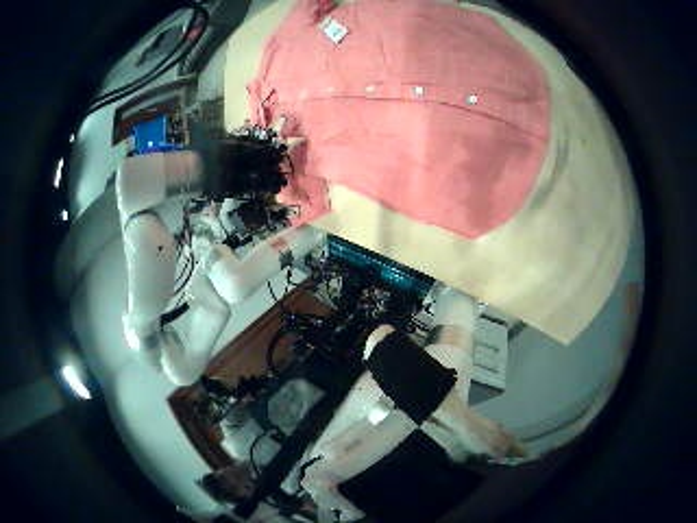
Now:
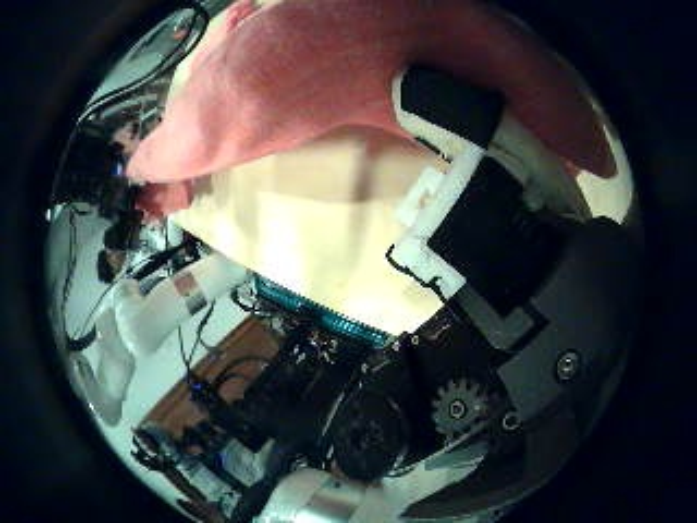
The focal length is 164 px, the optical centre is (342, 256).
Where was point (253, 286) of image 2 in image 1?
[326, 250]
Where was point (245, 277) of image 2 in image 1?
[321, 242]
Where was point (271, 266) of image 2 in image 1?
[353, 232]
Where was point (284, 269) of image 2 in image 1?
[364, 233]
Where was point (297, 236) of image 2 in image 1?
[378, 211]
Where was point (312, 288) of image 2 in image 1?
[383, 246]
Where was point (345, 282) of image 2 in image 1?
[407, 240]
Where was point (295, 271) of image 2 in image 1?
[372, 234]
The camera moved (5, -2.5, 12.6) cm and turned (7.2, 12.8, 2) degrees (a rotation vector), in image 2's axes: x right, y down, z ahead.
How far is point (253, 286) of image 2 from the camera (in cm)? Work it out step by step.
Match in image 1: (326, 250)
Lens distortion: too large to triangulate
Depth by eye ~ 37.9 cm
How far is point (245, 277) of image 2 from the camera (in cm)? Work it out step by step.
Match in image 1: (321, 242)
Lens distortion: too large to triangulate
Depth by eye ~ 35.2 cm
